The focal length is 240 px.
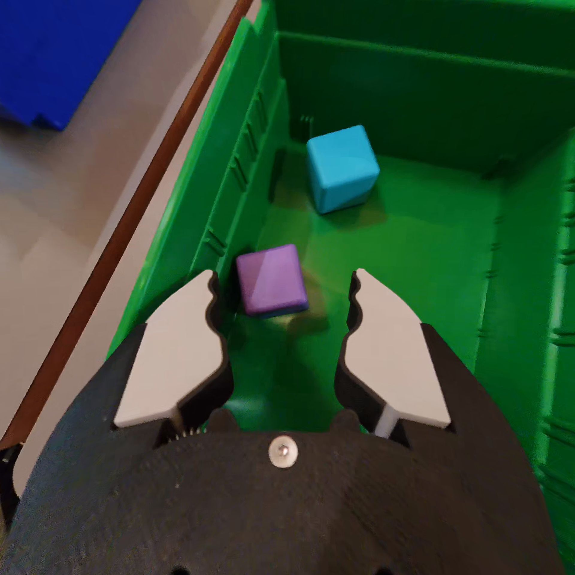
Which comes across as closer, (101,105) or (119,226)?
(119,226)

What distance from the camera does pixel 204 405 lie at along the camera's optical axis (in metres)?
0.067

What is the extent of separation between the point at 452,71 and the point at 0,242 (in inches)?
15.53

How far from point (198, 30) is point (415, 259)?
0.335 m

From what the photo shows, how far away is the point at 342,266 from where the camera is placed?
19.8 cm

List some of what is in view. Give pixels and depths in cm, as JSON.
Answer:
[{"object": "purple cube", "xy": [270, 280], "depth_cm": 15.6}, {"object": "green bin", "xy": [420, 264], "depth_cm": 19.4}, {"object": "blue bin", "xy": [46, 46], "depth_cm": 21.4}, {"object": "cyan cube", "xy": [340, 168], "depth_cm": 16.7}]

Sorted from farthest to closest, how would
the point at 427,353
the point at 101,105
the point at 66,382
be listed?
the point at 101,105 > the point at 66,382 > the point at 427,353

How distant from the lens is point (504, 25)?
12.2 cm

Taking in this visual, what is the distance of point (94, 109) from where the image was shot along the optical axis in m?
0.255

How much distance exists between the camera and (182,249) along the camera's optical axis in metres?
0.118

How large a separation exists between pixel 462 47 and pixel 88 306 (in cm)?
32.3

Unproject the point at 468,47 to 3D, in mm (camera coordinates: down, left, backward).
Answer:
(-133, -100, -134)

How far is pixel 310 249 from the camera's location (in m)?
0.202

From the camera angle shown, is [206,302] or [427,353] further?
[206,302]

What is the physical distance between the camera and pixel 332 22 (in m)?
0.140

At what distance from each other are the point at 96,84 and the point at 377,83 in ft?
0.975

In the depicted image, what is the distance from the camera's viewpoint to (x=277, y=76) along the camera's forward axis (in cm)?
16.7

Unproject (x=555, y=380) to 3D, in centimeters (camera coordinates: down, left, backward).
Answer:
(4.8, -14.0, -12.6)
